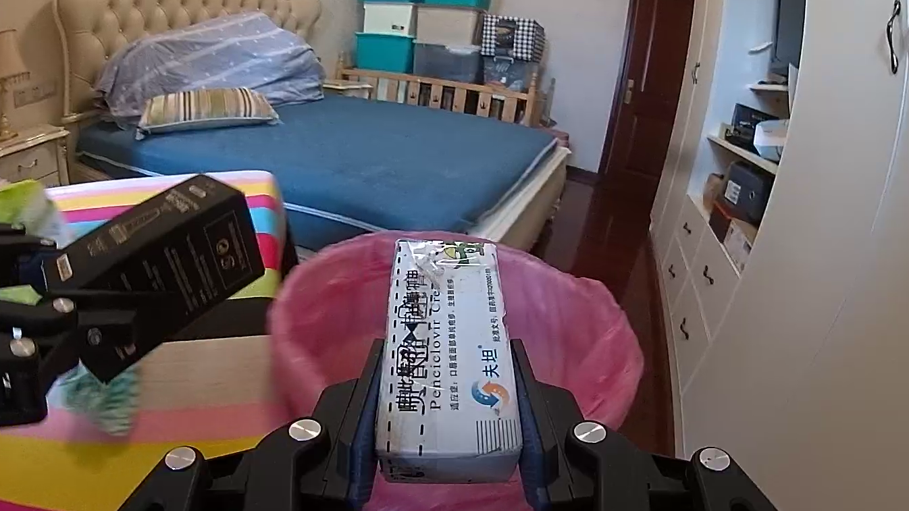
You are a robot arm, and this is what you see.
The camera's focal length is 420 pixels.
**Question:** How much distance separates the camera from the pink trash bag?
(A) 300 mm (B) 192 mm (C) 123 mm (D) 79 mm
**Answer:** A

**Question:** More than 70 mm wide: is that true of the white box at (x=449, y=407)?
(A) No (B) Yes
**Answer:** A

**Question:** The black box at (x=186, y=242) — depth?
(A) 36 mm (B) 70 mm (C) 19 mm (D) 133 mm
**Answer:** D

**Question:** camera to the white box at (x=449, y=407) distance pls
(A) 176 mm (B) 96 mm
**Answer:** B

